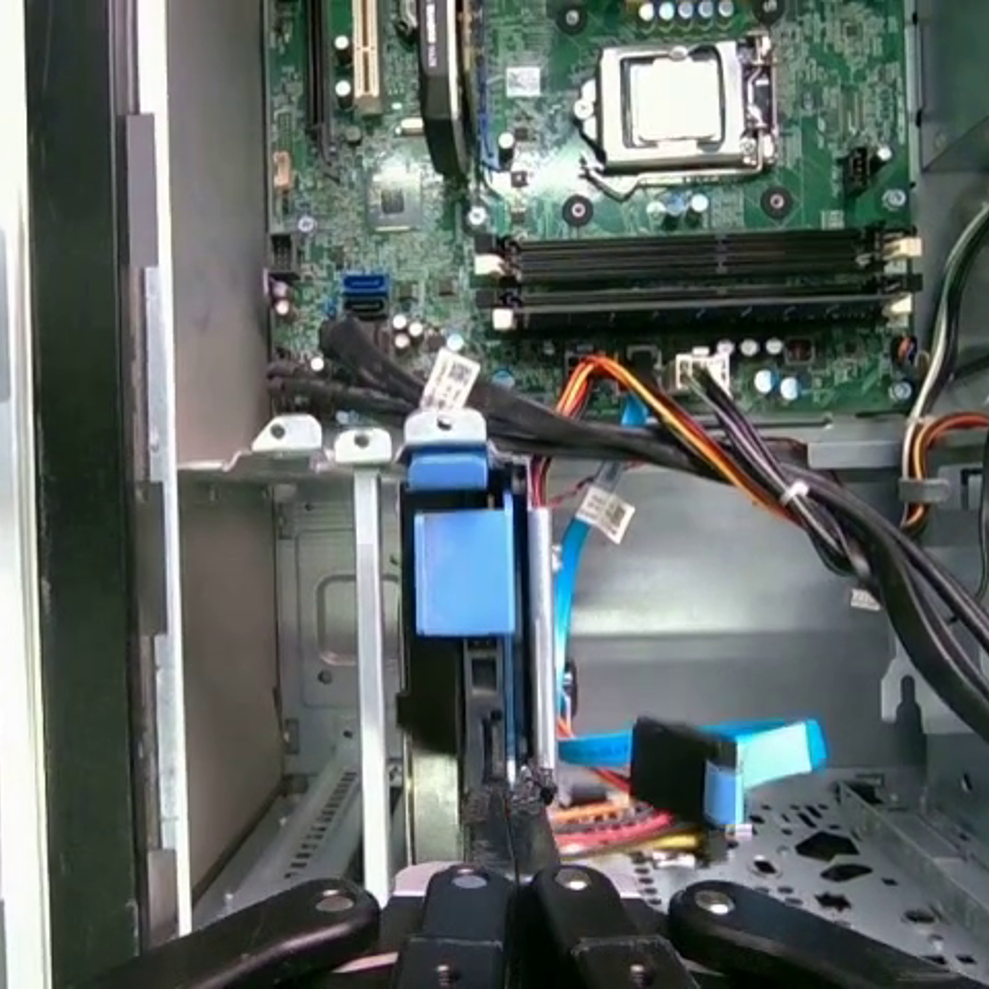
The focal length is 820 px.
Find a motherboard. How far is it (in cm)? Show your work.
Location: (530, 186)
Edges: (270, 208), (909, 208)
Apparent size = 909 - 270 = 639 px
Actual size ~ 24.3 cm
Distance from the camera = focal length * actual size / apparent size = 820 * 24.3 / 639 = 31.2 cm
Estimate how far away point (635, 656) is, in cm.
32.7
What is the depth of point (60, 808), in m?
0.162
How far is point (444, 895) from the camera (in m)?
0.112
